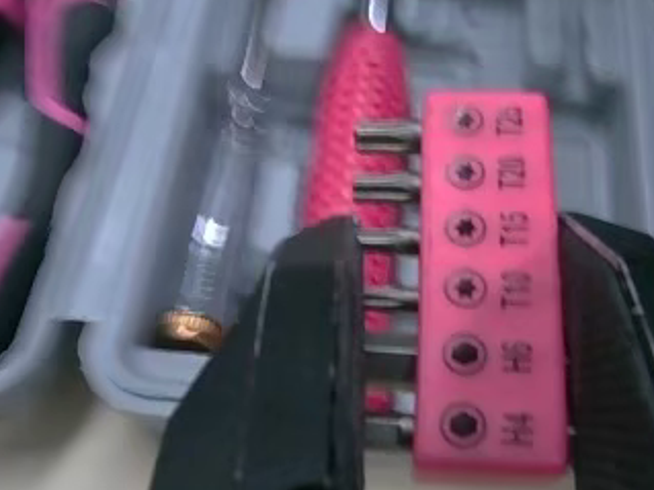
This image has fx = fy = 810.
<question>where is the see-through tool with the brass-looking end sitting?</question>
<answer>it's lying in the grey molded tray.</answer>
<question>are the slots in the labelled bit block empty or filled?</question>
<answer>filled with bits</answer>
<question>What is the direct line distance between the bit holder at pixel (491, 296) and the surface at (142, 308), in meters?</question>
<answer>The actual distance between the bit holder at pixel (491, 296) and the surface at (142, 308) is close to 0.102 m.</answer>
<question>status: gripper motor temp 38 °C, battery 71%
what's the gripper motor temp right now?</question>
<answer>38 °C</answer>
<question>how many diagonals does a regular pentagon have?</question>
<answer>a regular pentagon has five diagonals.</answer>
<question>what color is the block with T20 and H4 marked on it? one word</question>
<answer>pink</answer>
